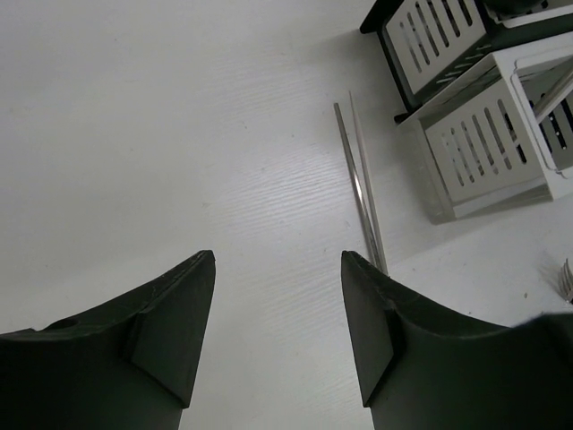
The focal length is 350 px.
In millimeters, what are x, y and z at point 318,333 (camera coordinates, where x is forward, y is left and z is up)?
(313, -26, -102)

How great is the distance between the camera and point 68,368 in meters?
0.052

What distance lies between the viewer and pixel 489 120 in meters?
0.264

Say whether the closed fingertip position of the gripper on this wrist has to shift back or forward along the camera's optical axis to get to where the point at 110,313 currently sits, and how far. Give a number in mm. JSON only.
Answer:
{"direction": "back", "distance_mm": 67}

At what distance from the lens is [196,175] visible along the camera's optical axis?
30.8 cm

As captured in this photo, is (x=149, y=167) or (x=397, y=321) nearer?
(x=397, y=321)

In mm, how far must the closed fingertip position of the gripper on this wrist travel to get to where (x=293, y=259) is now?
169

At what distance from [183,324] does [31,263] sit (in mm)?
240

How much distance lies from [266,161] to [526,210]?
0.945 ft

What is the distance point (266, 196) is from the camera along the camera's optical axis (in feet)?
1.046

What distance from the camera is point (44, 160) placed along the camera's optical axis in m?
0.284

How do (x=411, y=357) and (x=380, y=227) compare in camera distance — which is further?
(x=380, y=227)

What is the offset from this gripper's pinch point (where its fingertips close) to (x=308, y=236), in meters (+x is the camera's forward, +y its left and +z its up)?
(0.173, -0.024, 0.002)

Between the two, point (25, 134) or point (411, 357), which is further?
point (25, 134)

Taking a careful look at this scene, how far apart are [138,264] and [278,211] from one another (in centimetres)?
12.8

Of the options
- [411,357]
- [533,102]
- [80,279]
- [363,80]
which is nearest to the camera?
[411,357]

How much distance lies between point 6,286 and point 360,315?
0.951 ft

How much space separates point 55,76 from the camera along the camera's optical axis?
294 millimetres

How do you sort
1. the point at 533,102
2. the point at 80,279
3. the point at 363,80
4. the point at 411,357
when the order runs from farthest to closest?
1. the point at 363,80
2. the point at 533,102
3. the point at 80,279
4. the point at 411,357

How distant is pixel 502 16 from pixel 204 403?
0.360 meters

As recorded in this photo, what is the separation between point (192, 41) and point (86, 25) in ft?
0.295

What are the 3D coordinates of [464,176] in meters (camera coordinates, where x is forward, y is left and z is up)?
(0.305, -0.153, 0.039)

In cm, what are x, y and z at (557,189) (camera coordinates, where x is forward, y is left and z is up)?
(22.7, -17.6, 2.0)

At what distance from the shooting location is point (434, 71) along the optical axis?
30.0 centimetres

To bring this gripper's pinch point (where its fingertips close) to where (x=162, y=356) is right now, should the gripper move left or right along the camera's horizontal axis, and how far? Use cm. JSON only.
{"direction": "left", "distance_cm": 2.6}

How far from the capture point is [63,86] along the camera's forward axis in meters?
0.294

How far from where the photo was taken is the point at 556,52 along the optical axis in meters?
0.241
